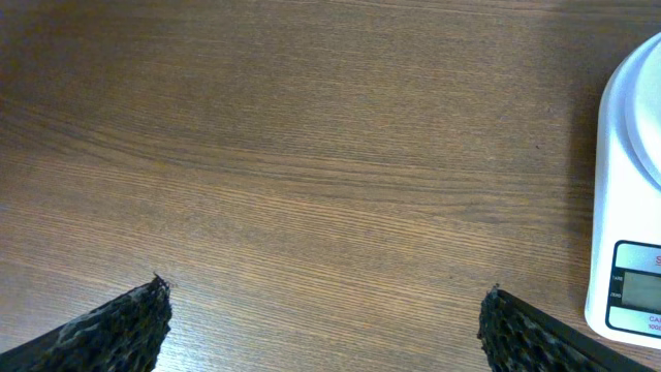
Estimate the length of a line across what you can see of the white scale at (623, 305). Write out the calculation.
True size ≈ 18.3 cm
Edges: (623, 62), (623, 341)
Size in the image = 341 − 62 = 279 px
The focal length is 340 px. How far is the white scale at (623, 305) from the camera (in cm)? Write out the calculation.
Distance from the camera = focal length × true size ÷ size in the image = 340 × 18.3 ÷ 279 = 22.3 cm
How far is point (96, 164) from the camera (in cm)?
29.8
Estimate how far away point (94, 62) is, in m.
0.319
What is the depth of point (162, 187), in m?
0.284
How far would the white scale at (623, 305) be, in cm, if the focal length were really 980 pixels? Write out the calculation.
Distance from the camera = focal length × true size ÷ size in the image = 980 × 18.3 ÷ 279 = 64.3 cm
